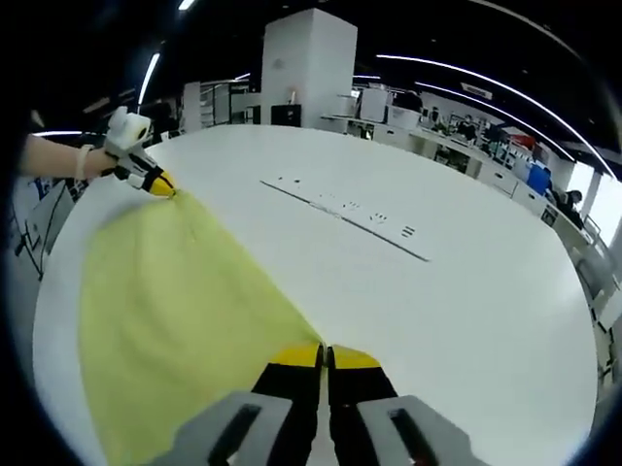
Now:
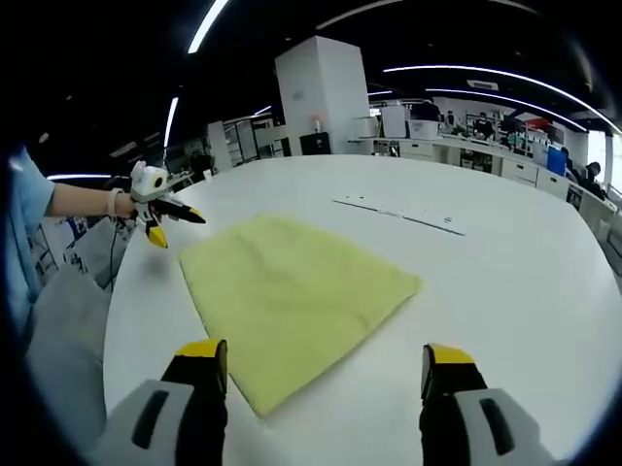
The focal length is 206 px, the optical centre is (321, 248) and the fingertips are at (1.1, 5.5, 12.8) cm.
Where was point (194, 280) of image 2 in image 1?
[86, 278]
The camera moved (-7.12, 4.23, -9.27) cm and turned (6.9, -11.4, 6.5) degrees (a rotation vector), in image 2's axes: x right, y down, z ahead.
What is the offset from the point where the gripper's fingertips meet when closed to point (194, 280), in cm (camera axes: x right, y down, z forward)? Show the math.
Match in image 1: (86, 278)
Lens distortion: too large to triangulate
Depth by eye ≈ 27.1 cm
Right of the camera ≈ -19.5 cm
Down from the camera ≈ 4.9 cm
Offset = (right, down, depth) - fingertips = (-19.5, 4.9, 27.1) - (1.1, 5.5, 12.8) = (-20.6, -0.6, 14.3) cm
Between the fingers? no
